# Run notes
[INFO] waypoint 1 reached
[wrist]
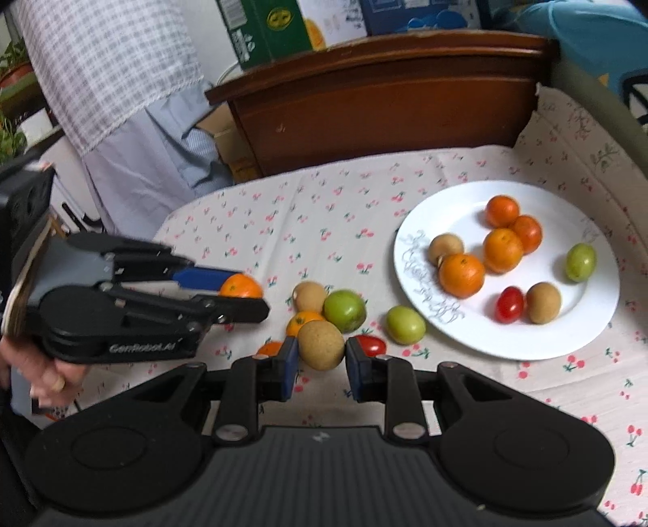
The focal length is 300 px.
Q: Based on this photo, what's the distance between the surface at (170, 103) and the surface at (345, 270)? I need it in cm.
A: Approximately 56.8 cm
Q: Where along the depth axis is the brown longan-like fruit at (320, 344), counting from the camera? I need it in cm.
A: Approximately 14.0 cm
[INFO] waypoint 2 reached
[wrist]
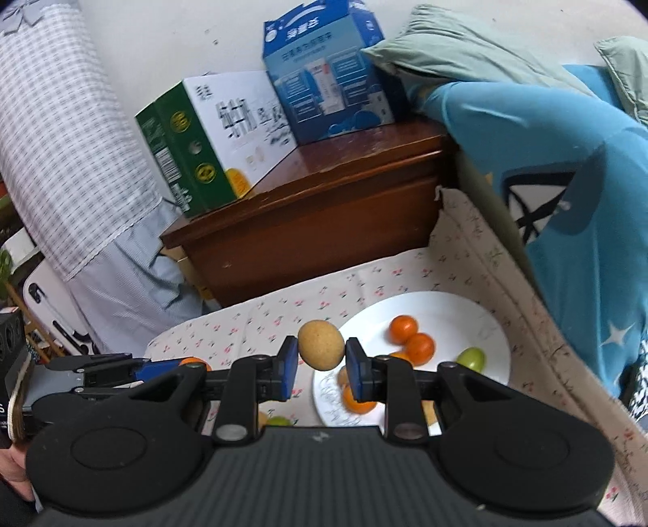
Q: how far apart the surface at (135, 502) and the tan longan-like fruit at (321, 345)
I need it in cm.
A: Approximately 11.3 cm
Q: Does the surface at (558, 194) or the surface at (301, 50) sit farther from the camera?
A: The surface at (301, 50)
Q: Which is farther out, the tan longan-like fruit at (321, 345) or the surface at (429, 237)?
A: The surface at (429, 237)
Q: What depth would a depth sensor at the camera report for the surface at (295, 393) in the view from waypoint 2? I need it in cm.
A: Approximately 32.8 cm
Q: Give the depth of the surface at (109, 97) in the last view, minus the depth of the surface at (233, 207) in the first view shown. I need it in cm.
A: 17.6 cm
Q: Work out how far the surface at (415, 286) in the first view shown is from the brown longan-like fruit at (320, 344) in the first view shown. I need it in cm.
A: Approximately 10.7 cm
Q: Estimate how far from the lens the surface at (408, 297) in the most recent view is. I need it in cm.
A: Approximately 36.3 cm
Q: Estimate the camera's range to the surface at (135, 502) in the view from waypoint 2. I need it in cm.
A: Approximately 3.2 cm
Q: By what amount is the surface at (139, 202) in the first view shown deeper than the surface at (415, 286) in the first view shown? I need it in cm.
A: Approximately 38.8 cm
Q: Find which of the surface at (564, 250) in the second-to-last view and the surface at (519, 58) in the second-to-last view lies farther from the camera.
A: The surface at (519, 58) in the second-to-last view
